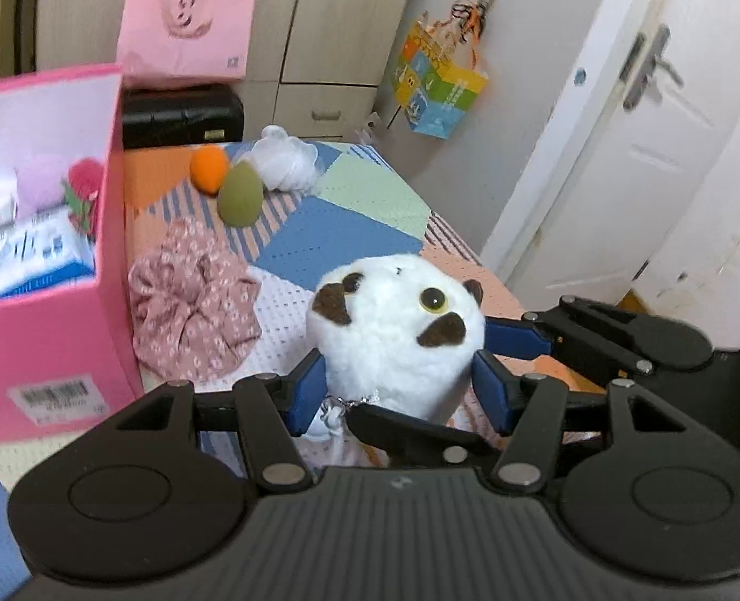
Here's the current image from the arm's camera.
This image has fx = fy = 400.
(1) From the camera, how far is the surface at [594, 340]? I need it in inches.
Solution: around 6.1 inches
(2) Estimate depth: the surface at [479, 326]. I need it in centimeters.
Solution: around 15.6 centimeters
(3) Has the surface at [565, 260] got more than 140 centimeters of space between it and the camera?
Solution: no
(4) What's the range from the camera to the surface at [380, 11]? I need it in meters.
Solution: around 0.962 meters
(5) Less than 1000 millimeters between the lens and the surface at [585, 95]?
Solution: yes
